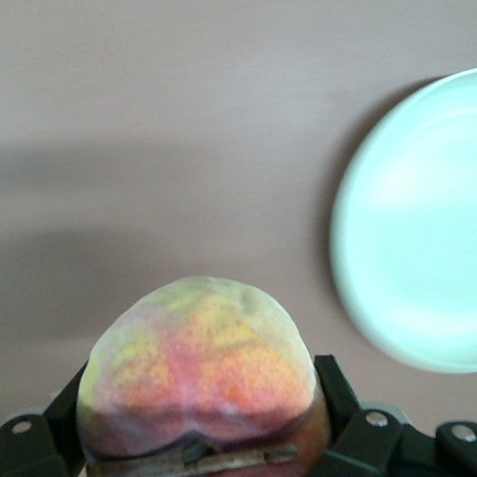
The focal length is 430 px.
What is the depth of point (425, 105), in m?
0.291
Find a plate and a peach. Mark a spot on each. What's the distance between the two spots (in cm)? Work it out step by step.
Plate: pixel (460, 236), depth ≈ 32.1 cm
Peach: pixel (205, 361), depth ≈ 10.9 cm
Offset in the image plane ≈ 17.6 cm
Depth offset = 32.1 − 10.9 = 21.2 cm
Distance = √(offset in the image plane² + depth offset²) = √(17.6² + 21.2²) = 27.6 cm
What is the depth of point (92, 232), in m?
0.295
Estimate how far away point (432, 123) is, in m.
0.300
